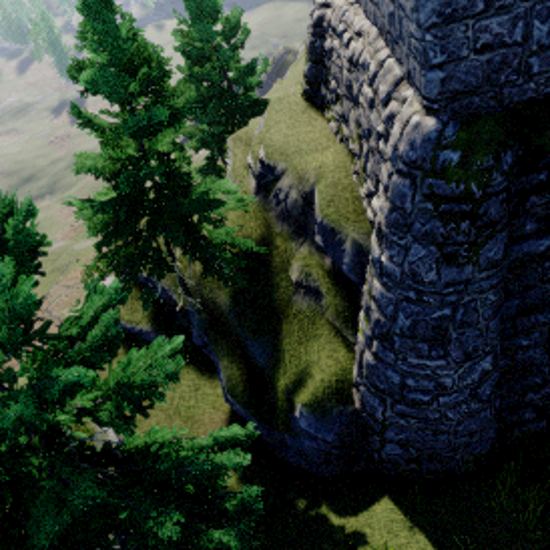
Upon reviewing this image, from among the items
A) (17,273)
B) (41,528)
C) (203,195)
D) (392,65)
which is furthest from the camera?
(203,195)

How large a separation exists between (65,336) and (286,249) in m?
9.77

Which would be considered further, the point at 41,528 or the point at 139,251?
the point at 139,251

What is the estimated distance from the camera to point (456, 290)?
12058 millimetres

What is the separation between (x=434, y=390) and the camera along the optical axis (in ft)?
43.0

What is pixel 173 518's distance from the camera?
856cm

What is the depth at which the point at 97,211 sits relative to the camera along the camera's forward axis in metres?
15.8

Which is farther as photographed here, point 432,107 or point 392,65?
point 392,65

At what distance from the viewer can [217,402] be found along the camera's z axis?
64.5 ft

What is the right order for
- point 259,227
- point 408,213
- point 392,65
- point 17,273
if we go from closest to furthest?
point 17,273 → point 408,213 → point 392,65 → point 259,227

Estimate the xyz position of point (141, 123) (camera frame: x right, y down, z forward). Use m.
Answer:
(-3.04, -3.45, 15.22)

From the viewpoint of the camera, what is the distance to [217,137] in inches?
1381

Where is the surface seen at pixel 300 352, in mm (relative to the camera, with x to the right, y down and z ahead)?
(682, 2044, 16551)

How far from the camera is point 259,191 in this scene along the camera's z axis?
1969cm

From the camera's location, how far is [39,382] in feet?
27.3

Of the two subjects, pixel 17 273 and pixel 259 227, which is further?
pixel 259 227

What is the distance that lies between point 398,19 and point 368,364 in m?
6.92

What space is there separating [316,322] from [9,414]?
33.6 ft

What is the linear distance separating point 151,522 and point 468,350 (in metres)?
7.10

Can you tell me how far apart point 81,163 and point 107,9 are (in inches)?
143

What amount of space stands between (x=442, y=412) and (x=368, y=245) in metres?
4.08

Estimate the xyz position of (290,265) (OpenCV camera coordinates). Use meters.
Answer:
(0.46, -0.20, 17.89)

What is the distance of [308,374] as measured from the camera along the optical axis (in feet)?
52.2
